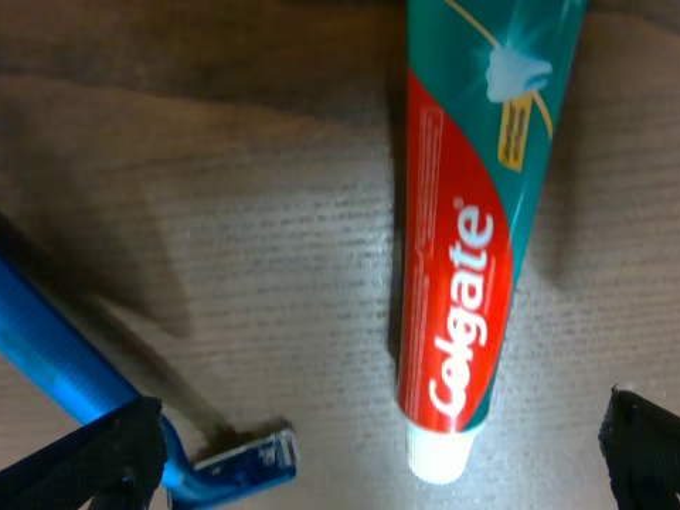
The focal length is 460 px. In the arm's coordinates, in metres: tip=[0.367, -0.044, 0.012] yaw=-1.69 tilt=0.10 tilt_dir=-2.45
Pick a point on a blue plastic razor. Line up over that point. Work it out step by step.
Blue plastic razor: pixel (33, 356)
Spot straight below the gripper: (365, 346)
Offset right in the image ~ -0.067 m
Offset up in the image ~ 0.013 m, ignoring height (the point only appears below the landing spot because of the viewpoint)
Image right, in the arm's axes = (cos(yaw), sin(yaw)) = (cos(-1.69), sin(-1.69)) = (-0.119, -0.993)
Image up, in the arm's axes = (-sin(yaw), cos(yaw)) = (0.993, -0.119)
Move = offset right * image right + offset up * image up = -0.067 * (-0.119, -0.993) + 0.013 * (0.993, -0.119) = (0.021, 0.065) m
Goal = tip + move = (0.367, -0.044) + (0.021, 0.065) = (0.388, 0.021) m
Distance to move = sqrt(0.021**2 + 0.065**2) = 0.068 m
Lined up before the move (within 0.02 m)? 0.068 >= 0.02, so no
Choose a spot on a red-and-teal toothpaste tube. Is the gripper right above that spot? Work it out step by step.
Red-and-teal toothpaste tube: pixel (471, 241)
Spot straight below the gripper: (365, 346)
Offset right in the image ~ 0.017 m
Offset up in the image ~ 0.040 m
Image right, in the arm's axes = (cos(yaw), sin(yaw)) = (cos(-1.69), sin(-1.69)) = (-0.119, -0.993)
Image up, in the arm's axes = (-sin(yaw), cos(yaw)) = (0.993, -0.119)
Move = offset right * image right + offset up * image up = 0.017 * (-0.119, -0.993) + 0.040 * (0.993, -0.119) = (0.038, -0.022) m
Goal = tip + move = (0.367, -0.044) + (0.038, -0.022) = (0.405, -0.066) m
Distance to move = sqrt(0.038**2 + (-0.022)**2) = 0.044 m
Lined up (within 0.02 m)? 0.044 >= 0.02, so no
